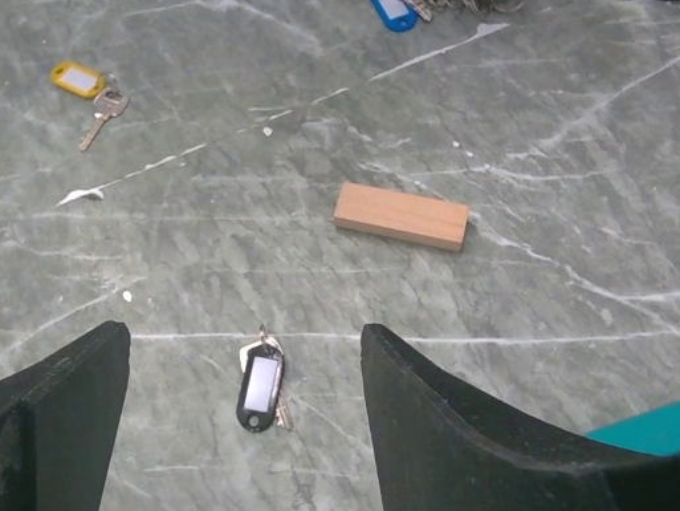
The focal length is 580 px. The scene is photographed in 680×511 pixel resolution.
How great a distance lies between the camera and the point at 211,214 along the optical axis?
36.7 centimetres

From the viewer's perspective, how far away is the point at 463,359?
0.326m

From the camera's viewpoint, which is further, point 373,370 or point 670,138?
point 670,138

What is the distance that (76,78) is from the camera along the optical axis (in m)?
0.410

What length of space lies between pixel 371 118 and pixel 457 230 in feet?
0.328

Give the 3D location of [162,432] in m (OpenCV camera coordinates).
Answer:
(-0.102, 0.102, 0.319)

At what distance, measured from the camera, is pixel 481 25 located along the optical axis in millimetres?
406

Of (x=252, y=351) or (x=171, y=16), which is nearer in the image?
(x=252, y=351)

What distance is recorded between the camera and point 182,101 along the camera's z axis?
40.1cm

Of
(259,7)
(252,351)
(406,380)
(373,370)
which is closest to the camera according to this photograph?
(406,380)

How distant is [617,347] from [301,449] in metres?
0.177

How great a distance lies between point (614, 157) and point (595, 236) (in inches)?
2.11

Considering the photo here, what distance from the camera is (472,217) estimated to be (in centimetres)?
35.6

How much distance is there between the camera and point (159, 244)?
0.361m

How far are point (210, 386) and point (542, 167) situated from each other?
0.780 ft

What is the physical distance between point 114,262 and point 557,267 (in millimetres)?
268

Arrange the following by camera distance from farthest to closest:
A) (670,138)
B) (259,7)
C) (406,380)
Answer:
(259,7) → (670,138) → (406,380)

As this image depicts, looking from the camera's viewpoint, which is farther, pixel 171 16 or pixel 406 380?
pixel 171 16

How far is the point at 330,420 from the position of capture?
31.7cm

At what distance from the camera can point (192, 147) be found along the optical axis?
1.266 feet

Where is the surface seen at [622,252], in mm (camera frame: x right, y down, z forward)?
(156, -1, 343)

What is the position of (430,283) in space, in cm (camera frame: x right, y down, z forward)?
(5.1, 1.6, 34.3)

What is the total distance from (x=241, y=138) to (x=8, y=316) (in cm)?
19.4
